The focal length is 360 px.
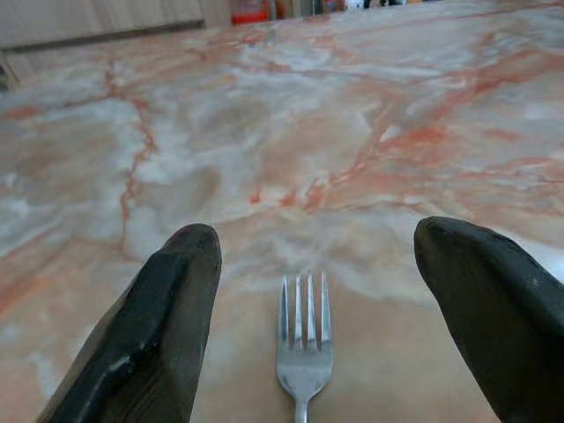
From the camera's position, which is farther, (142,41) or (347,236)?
(142,41)

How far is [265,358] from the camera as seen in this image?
151 millimetres

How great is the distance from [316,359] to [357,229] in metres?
0.084

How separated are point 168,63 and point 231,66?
124 mm

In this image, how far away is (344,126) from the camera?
30.9 cm

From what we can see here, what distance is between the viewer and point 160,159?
303 mm

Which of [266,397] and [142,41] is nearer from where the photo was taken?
[266,397]

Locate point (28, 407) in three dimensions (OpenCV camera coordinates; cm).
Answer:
(-10.7, 8.4, 14.8)

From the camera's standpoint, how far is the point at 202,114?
0.369 metres

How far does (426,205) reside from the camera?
0.707 ft

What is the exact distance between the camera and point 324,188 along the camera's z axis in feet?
0.796

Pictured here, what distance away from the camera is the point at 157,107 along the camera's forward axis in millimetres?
401

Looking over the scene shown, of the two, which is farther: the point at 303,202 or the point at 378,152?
the point at 378,152

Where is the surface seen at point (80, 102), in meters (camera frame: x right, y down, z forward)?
(-0.260, -0.135, 0.451)

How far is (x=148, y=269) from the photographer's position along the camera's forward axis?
0.234ft

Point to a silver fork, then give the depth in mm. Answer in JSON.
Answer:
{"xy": [300, 347], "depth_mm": 152}

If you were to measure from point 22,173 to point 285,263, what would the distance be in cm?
27.4

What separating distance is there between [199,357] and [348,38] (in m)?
0.549
